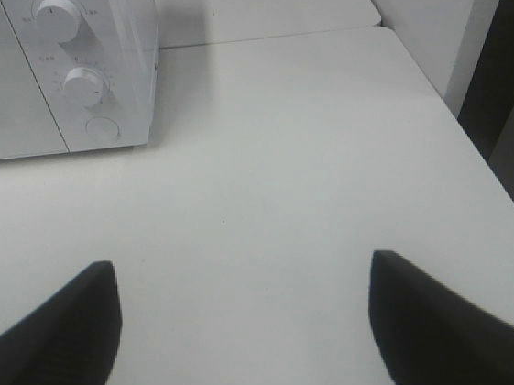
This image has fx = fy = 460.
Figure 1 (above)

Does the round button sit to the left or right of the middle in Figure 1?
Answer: left
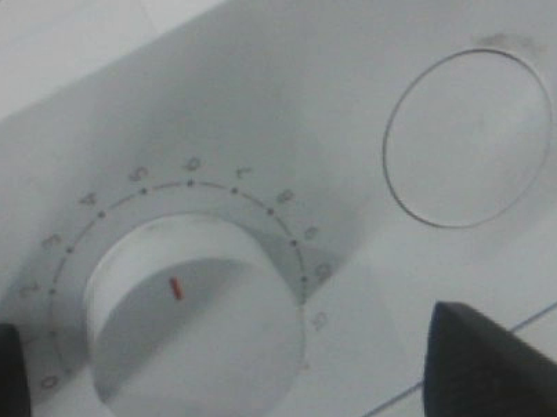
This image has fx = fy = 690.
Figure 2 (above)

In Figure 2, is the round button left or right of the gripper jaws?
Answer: right
